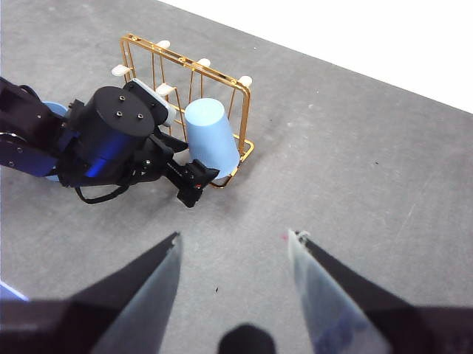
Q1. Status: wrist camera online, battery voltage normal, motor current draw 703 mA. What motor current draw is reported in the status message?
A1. 703 mA

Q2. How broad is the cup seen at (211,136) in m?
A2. Approximately 0.068 meters

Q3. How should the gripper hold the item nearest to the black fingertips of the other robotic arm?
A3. Gently, by its sides

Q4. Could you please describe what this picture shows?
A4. A black robotic arm reaches in from the left towards a light blue cup at a gold-coloured wire rack with white tips, on a grey surface, with blurred gripper fingers in the foreground.

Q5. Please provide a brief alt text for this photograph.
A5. Robotic arm beside a blue cup and gold rack

